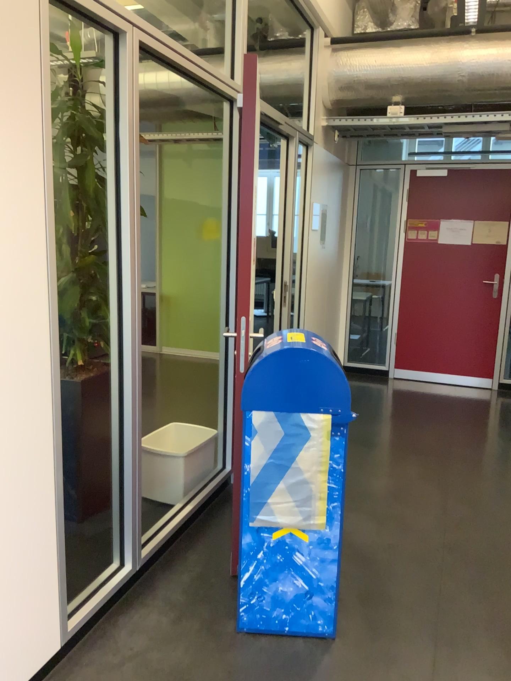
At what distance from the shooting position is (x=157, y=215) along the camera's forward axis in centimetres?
288

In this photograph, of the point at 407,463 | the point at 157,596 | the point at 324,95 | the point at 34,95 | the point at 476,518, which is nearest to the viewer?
the point at 34,95

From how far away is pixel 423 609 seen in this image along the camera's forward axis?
7.38ft

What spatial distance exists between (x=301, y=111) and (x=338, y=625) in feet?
11.7

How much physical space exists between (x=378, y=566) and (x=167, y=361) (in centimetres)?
141

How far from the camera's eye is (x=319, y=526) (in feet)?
6.56

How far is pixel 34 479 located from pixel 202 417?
1.55 m

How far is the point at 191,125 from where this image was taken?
9.48 ft

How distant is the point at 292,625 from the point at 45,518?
3.19 feet

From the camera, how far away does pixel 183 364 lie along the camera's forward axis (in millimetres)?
3029

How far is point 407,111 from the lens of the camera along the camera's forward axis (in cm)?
434

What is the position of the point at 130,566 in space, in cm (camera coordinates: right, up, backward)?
(-50, -93, -227)

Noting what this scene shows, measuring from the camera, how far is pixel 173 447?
271cm

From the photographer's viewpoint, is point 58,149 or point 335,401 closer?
point 335,401

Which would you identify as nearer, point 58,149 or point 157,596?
point 157,596

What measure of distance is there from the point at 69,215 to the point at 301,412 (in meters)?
1.64

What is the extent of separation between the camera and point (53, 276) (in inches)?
64.3

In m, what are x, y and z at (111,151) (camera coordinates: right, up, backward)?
(-0.62, 0.79, -2.49)

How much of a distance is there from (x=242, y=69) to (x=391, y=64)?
171 centimetres

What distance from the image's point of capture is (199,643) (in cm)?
202

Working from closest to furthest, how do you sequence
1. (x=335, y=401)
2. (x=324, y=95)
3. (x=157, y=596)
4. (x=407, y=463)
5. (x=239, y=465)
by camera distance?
(x=335, y=401), (x=239, y=465), (x=157, y=596), (x=407, y=463), (x=324, y=95)

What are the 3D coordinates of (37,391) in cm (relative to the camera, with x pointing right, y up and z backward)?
(-63, -17, -164)

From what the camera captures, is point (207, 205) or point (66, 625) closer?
point (66, 625)
